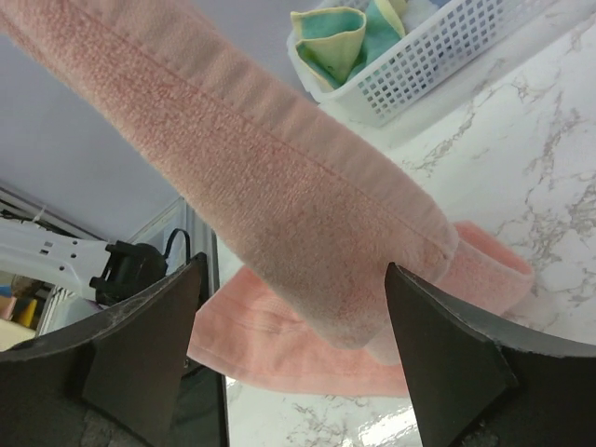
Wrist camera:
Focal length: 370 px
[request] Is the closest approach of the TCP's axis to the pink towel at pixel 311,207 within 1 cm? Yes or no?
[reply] no
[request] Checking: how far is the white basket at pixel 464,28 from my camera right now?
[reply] 40.6 cm
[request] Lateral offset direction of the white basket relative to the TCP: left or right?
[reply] right
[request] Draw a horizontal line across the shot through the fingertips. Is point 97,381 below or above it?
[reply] below
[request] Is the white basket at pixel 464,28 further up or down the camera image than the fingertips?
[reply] up
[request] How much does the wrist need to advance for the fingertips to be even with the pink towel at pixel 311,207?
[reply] 1.9 cm
